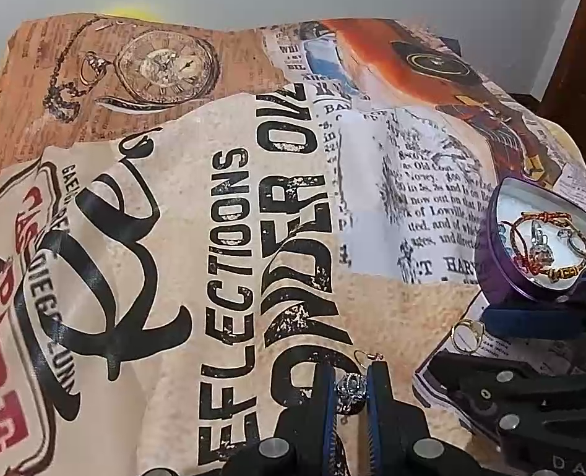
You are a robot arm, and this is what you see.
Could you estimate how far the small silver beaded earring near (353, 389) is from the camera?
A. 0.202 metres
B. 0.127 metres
B. 0.127 metres

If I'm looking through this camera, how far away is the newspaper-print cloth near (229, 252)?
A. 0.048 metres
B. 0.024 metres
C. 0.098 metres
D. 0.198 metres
D. 0.198 metres

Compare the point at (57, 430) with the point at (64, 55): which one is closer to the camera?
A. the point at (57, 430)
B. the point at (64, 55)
A. the point at (57, 430)

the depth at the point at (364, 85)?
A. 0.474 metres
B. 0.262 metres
A. 0.474 metres

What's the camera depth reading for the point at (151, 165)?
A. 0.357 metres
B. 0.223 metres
B. 0.223 metres

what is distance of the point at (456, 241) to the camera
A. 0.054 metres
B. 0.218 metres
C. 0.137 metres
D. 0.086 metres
B. 0.218 metres

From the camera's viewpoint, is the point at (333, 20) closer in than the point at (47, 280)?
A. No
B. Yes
A. No

